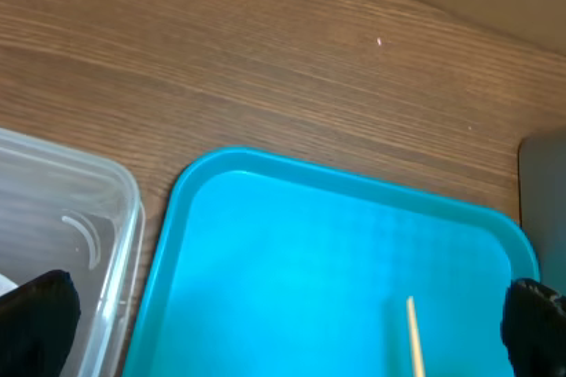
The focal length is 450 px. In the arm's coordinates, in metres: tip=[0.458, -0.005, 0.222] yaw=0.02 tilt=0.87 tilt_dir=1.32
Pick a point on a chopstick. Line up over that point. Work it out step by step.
Chopstick: at (411, 308)
Spot straight below the gripper: (184, 303)
Error right in the picture: about 0.168 m
Error up in the picture: about -0.001 m
Picture right, in the arm's axes = (cos(yaw), sin(yaw)) = (cos(0.02), sin(0.02)) = (1.000, 0.020)
Picture up, in the arm's axes = (-sin(yaw), cos(yaw)) = (-0.020, 1.000)
Move = error right * picture right + error up * picture up = 0.168 * (1.000, 0.020) + (-0.001) * (-0.020, 1.000) = (0.168, 0.002) m
New position = tip + move = (0.458, -0.005) + (0.168, 0.002) = (0.626, -0.003) m
Length of the move = sqrt(0.168^2 + 0.002^2) = 0.168 m
Lined up to begin with (within 0.02 m)? 0.168 >= 0.02, so no
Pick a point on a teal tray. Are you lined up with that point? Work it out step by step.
Teal tray: at (305, 244)
Spot straight below the gripper: (184, 303)
Error right in the picture: about 0.084 m
Error up in the picture: about 0.043 m
Picture right, in the arm's axes = (cos(yaw), sin(yaw)) = (cos(0.02), sin(0.02)) = (1.000, 0.020)
Picture up, in the arm's axes = (-sin(yaw), cos(yaw)) = (-0.020, 1.000)
Move = error right * picture right + error up * picture up = 0.084 * (1.000, 0.020) + 0.043 * (-0.020, 1.000) = (0.083, 0.045) m
New position = tip + move = (0.458, -0.005) + (0.083, 0.045) = (0.541, 0.040) m
Length of the move = sqrt(0.083^2 + 0.045^2) = 0.094 m
Lined up (within 0.02 m)? 0.094 >= 0.02, so no
